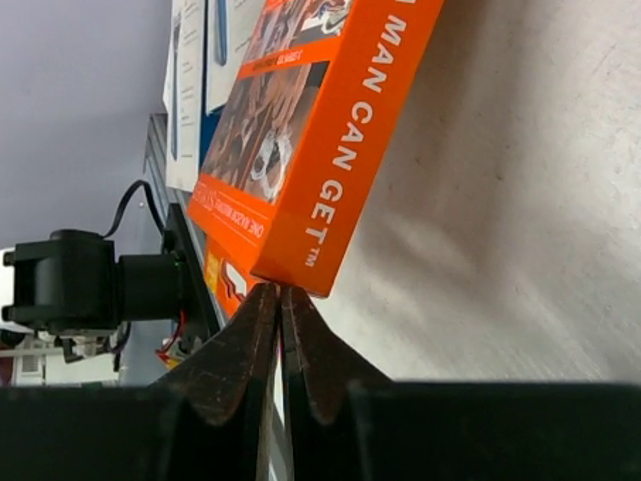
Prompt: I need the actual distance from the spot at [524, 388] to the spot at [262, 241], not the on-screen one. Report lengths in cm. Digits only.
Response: 11.5

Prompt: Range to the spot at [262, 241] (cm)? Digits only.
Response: 14.6

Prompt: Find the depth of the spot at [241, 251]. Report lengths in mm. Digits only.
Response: 157

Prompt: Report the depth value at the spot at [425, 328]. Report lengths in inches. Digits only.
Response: 8.3

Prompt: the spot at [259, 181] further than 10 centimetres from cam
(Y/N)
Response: Y

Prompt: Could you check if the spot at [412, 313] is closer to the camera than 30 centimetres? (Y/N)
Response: Y

